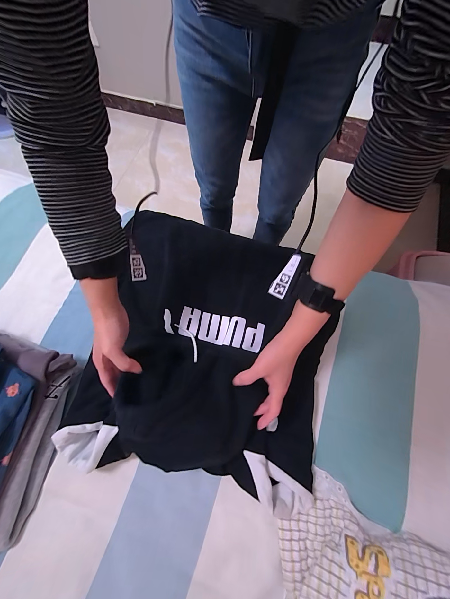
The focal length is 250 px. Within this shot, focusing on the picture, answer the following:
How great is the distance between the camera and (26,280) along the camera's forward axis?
0.58m

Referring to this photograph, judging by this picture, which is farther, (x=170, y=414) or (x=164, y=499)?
(x=164, y=499)

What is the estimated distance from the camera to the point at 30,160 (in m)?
0.28

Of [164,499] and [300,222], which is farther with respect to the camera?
[300,222]

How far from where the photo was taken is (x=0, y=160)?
1.51m

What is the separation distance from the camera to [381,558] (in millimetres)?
346

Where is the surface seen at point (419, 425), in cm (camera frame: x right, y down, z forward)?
(34.6, 22.5, 43.8)

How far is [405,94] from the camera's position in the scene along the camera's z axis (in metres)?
0.19

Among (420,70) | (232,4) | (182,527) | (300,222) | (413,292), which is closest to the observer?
(420,70)

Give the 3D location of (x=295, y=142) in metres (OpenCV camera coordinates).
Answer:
(0.152, -0.338, 0.529)

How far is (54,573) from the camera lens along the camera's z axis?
0.39 meters

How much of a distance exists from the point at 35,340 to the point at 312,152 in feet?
2.38

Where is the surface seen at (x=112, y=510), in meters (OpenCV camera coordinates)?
(-0.195, 0.367, 0.427)

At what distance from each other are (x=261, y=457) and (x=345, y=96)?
670 millimetres

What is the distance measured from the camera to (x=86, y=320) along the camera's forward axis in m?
0.54

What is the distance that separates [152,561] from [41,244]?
688 mm

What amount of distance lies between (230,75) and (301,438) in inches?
26.74

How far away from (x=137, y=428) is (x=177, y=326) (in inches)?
8.50

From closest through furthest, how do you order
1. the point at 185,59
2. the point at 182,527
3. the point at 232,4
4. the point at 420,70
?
the point at 420,70, the point at 232,4, the point at 182,527, the point at 185,59

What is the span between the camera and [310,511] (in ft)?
1.32

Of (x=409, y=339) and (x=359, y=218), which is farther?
(x=409, y=339)

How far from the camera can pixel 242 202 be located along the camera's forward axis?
1291 millimetres

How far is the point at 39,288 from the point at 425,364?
83.9cm
